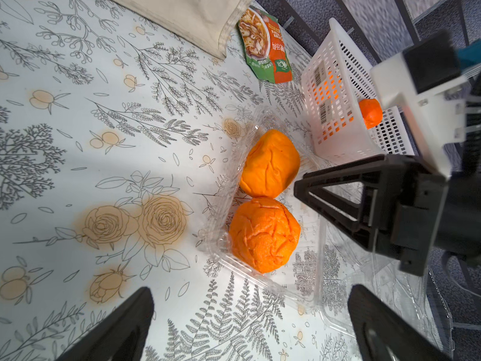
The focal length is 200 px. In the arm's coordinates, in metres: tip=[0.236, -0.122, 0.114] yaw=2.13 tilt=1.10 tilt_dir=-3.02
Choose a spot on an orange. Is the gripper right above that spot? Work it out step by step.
Orange: at (264, 227)
Going straight down, the gripper lands at: (170, 292)
Gap right in the image ≈ 0.055 m
Gap up in the image ≈ 0.047 m
Image right, in the arm's axes = (cos(yaw), sin(yaw)) = (cos(2.13), sin(2.13)) = (-0.531, 0.848)
Image up, in the arm's axes = (-sin(yaw), cos(yaw)) = (-0.848, -0.531)
Move = gap right × image right + gap up × image up = 0.055 × (-0.531, 0.848) + 0.047 × (-0.848, -0.531) = (-0.069, 0.022) m
Goal = tip + move = (0.236, -0.122) + (-0.069, 0.022) = (0.167, -0.100) m
Distance to move = √((-0.069)² + 0.022²) = 0.072 m
Lined up (within 0.02 m)? 0.072 ≥ 0.02, so no
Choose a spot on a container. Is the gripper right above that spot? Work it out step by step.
Container: at (292, 281)
Going straight down, the gripper lands at: (170, 292)
Gap right in the image ≈ 0.152 m
Gap up in the image ≈ 0.010 m
Image right, in the arm's axes = (cos(yaw), sin(yaw)) = (cos(2.13), sin(2.13)) = (-0.531, 0.848)
Image up, in the arm's axes = (-sin(yaw), cos(yaw)) = (-0.848, -0.531)
Move = gap right × image right + gap up × image up = 0.152 × (-0.531, 0.848) + 0.010 × (-0.848, -0.531) = (-0.089, 0.124) m
Goal = tip + move = (0.236, -0.122) + (-0.089, 0.124) = (0.147, 0.002) m
Distance to move = √((-0.089)² + 0.124²) = 0.153 m
Lined up (within 0.02 m)? 0.153 ≥ 0.02, so no
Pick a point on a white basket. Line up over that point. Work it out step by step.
White basket: at (336, 81)
Going straight down, the gripper lands at: (170, 292)
Gap right in the image ≈ 0.187 m
Gap up in the image ≈ 0.283 m
Image right, in the arm's axes = (cos(yaw), sin(yaw)) = (cos(2.13), sin(2.13)) = (-0.531, 0.848)
Image up, in the arm's axes = (-sin(yaw), cos(yaw)) = (-0.848, -0.531)
Move = gap right × image right + gap up × image up = 0.187 × (-0.531, 0.848) + 0.283 × (-0.848, -0.531) = (-0.339, 0.008) m
Goal = tip + move = (0.236, -0.122) + (-0.339, 0.008) = (-0.103, -0.114) m
Distance to move = √((-0.339)² + 0.008²) = 0.339 m
Lined up to begin with (within 0.02 m)? 0.339 ≥ 0.02, so no
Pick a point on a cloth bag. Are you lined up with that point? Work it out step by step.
Cloth bag: at (202, 20)
Going straight down, the gripper lands at: (170, 292)
Gap right in the image ≈ -0.021 m (as if seen from straight overhead; perspective puts the point's pixel right of the landing spot)
Gap up in the image ≈ 0.293 m
Image right, in the arm's axes = (cos(yaw), sin(yaw)) = (cos(2.13), sin(2.13)) = (-0.531, 0.848)
Image up, in the arm's axes = (-sin(yaw), cos(yaw)) = (-0.848, -0.531)
Move = gap right × image right + gap up × image up = -0.021 × (-0.531, 0.848) + 0.293 × (-0.848, -0.531) = (-0.237, -0.173) m
Goal = tip + move = (0.236, -0.122) + (-0.237, -0.173) = (-0.001, -0.295) m
Distance to move = √((-0.237)² + (-0.173)²) = 0.293 m
Lined up (within 0.02 m)? 0.293 ≥ 0.02, so no
